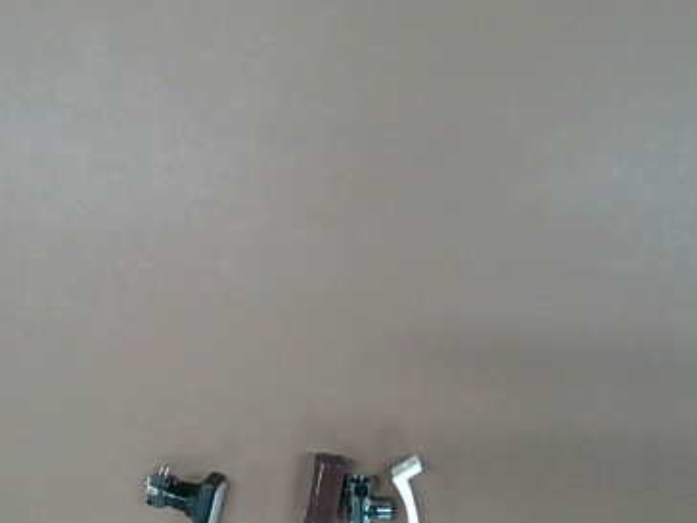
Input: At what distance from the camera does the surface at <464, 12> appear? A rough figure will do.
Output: The surface at <464, 12> sits about 62cm away.
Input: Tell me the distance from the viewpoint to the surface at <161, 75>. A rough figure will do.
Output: Close to 61cm.
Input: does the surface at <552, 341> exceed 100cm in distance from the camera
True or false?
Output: false
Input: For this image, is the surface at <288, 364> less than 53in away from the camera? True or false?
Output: true
